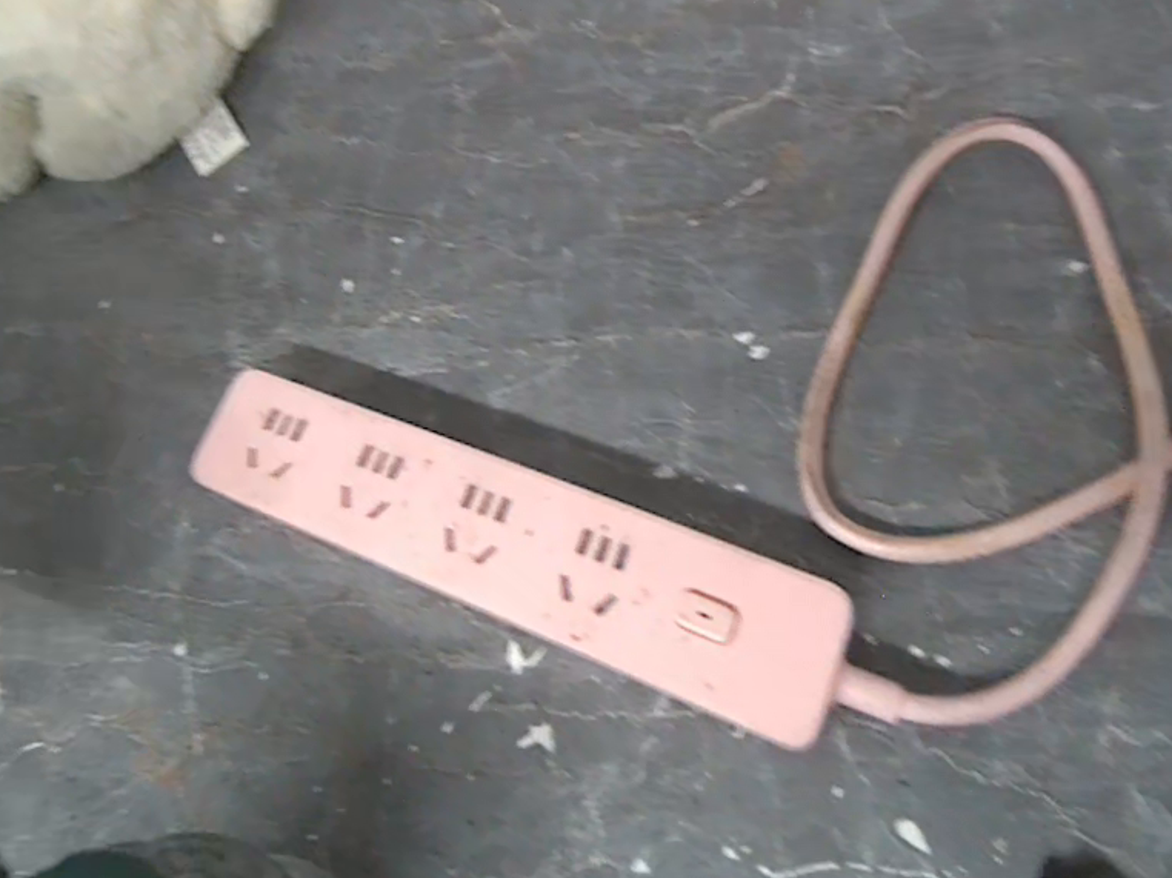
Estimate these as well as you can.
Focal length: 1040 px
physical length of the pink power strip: 227 mm
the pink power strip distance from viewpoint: 296 mm
